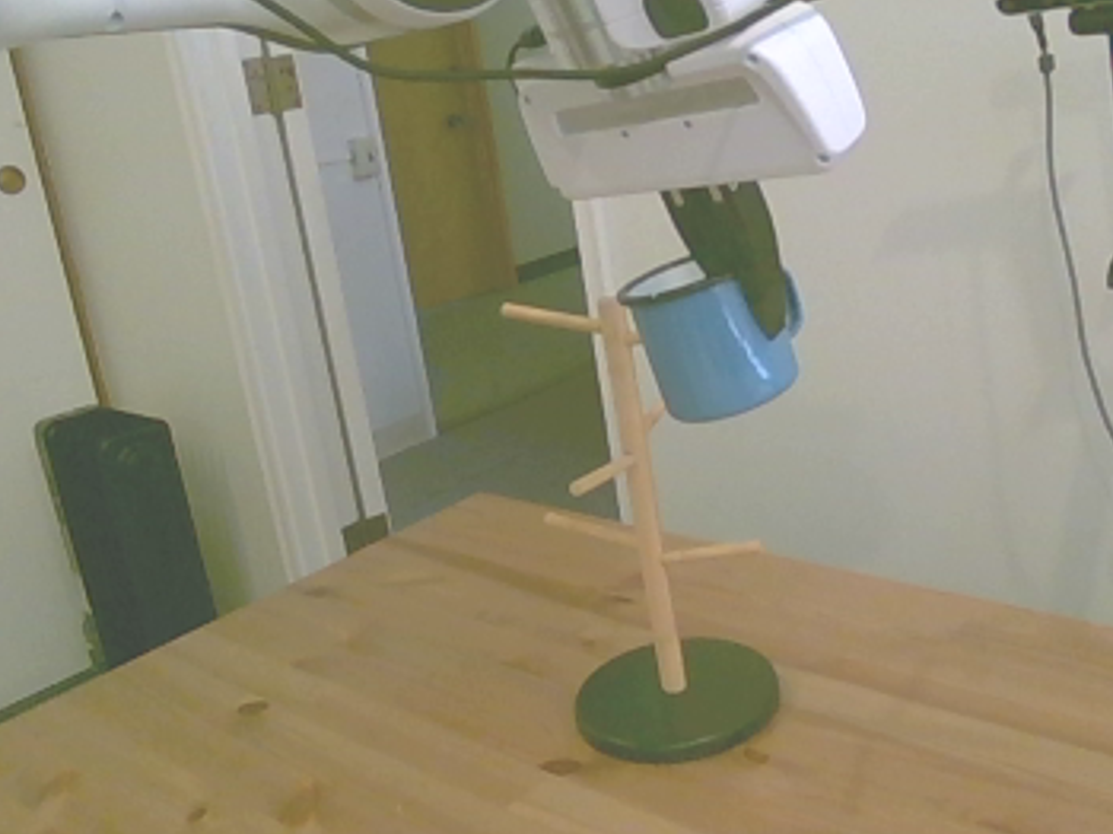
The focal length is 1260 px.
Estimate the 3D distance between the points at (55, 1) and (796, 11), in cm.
31.3
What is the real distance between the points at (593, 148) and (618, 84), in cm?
6.5
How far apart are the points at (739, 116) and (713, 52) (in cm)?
3.8
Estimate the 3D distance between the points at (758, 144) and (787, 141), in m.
0.017
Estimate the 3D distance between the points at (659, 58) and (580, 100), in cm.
7.1
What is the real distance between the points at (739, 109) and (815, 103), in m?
0.043
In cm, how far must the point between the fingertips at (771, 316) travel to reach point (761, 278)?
3.3
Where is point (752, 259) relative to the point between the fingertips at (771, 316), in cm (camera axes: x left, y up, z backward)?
1.3, 2.9, 3.5
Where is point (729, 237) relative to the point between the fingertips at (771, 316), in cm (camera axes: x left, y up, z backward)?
2.4, 4.0, 3.5
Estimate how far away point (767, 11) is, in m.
0.564
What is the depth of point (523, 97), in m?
0.681
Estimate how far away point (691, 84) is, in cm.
60.5
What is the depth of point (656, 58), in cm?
60.4
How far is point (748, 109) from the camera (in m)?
0.589
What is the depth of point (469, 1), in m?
0.525
